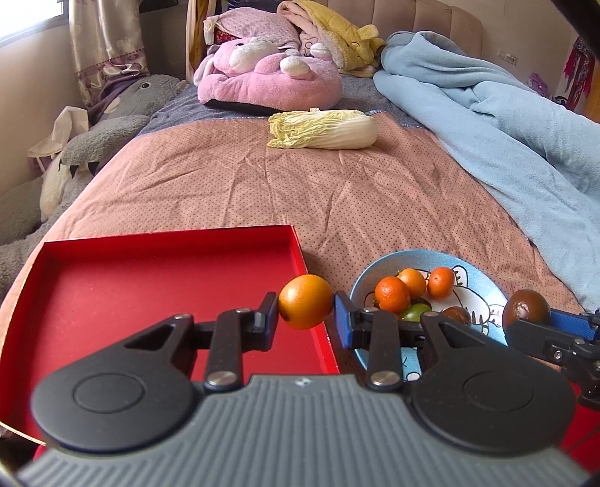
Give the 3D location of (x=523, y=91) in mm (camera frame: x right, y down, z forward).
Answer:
(503, -320, 431)

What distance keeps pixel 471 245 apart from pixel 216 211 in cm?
36.6

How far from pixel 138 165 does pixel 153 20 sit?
5.337ft

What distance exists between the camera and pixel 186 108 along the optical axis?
65.2 cm

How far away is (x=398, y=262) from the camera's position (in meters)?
0.314

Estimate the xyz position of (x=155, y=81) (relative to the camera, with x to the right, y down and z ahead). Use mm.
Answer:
(-723, -725, 1075)

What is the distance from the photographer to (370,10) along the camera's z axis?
4.562 feet

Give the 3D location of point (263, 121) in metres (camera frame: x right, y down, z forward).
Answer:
(-0.088, -0.239, 0.573)

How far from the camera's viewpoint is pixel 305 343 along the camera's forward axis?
24.2 centimetres

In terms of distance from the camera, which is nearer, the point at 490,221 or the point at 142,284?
the point at 142,284

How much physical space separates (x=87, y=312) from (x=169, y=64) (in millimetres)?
2006

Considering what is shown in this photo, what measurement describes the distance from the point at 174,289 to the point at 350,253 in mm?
207

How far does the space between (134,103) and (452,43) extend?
129.7cm

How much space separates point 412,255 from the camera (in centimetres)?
31.8

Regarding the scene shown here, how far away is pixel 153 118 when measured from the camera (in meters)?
0.670

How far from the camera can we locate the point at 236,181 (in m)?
0.418

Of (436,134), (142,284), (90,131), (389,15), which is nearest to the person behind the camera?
(142,284)

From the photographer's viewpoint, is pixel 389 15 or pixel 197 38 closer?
pixel 197 38

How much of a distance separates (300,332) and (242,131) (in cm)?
42.8

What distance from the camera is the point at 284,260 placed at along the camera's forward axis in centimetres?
31.4

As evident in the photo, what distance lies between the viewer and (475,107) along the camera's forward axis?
1.871 ft

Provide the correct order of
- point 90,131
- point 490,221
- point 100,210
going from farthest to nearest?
point 90,131
point 490,221
point 100,210
